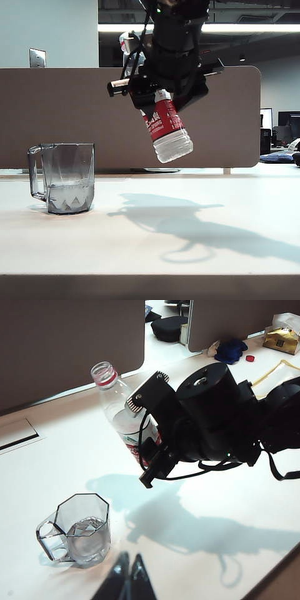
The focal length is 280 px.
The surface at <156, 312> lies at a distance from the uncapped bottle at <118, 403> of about 1266 mm.
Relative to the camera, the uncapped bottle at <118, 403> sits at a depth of 397 mm.
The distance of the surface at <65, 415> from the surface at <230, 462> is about 556 mm.
